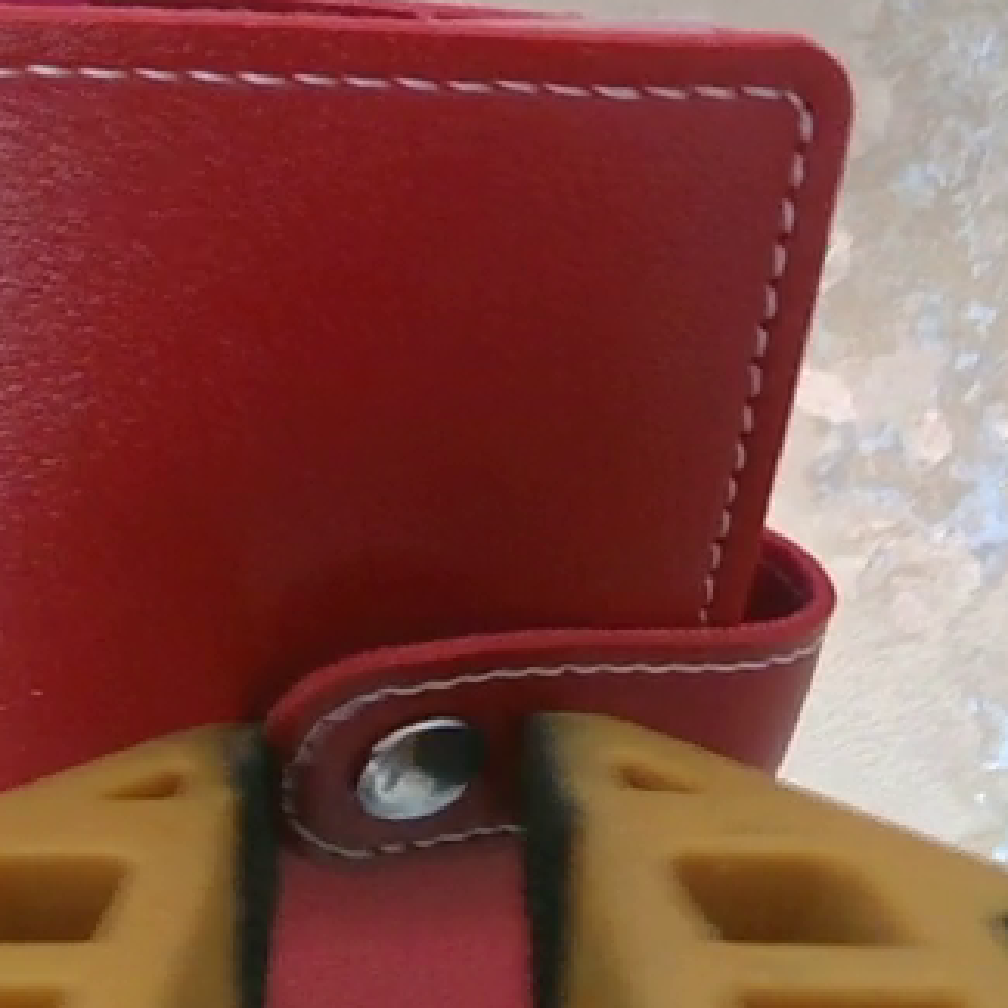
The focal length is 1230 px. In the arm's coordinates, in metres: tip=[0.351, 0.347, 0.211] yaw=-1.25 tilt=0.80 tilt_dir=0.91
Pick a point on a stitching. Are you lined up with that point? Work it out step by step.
Stitching: pixel (352, 708)
Where the gripper would land, going straight down: (404, 777)
Gap right in the picture: about 0.002 m
Gap up in the picture: about 0.007 m
Picture right, in the arm's axes = (cos(yaw), sin(yaw)) = (cos(-1.25), sin(-1.25)) = (0.315, -0.949)
Picture up, in the arm's axes = (-sin(yaw), cos(yaw)) = (0.949, 0.315)
Move = gap right * picture right + gap up * picture up = 0.002 * (0.315, -0.949) + 0.007 * (0.949, 0.315) = (0.007, 0.000) m
Target = tip + move = (0.351, 0.347) + (0.007, 0.000) = (0.358, 0.347) m
Length of the move = sqrt(0.007^2 + 0.000^2) = 0.007 m
Lined up (within 0.02 m)? 0.007 < 0.02, so yes
